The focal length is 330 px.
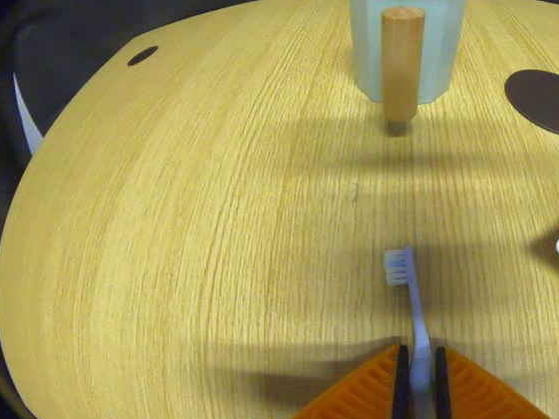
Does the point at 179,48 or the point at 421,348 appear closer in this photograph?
the point at 421,348

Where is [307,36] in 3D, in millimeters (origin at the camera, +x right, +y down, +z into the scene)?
(10, -202, 295)

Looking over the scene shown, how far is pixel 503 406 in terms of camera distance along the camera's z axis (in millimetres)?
65

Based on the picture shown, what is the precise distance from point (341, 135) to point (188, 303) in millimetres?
154

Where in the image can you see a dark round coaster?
(554, 104)

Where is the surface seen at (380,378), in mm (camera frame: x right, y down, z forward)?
(31, 71, 100)

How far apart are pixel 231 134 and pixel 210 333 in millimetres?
153

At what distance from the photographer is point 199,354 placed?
0.550 feet

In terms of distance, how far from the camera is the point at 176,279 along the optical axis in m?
0.196

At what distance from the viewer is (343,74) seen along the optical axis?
0.243 metres

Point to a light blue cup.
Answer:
[407,37]

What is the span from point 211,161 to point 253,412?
7.08 inches

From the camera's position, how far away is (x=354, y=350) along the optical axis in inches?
5.54

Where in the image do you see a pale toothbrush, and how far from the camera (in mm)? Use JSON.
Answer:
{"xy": [420, 347], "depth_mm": 125}

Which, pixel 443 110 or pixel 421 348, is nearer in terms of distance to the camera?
pixel 421 348

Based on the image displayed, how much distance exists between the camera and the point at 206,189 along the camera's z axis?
21.7 centimetres

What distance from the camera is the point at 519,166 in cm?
15.5

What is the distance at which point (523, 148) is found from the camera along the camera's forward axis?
16.0 cm

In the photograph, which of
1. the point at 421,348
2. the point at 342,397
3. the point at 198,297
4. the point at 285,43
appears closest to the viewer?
the point at 342,397

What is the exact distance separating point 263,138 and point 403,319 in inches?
6.30

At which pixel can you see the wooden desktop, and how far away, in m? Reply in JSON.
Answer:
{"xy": [203, 229], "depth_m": 0.203}
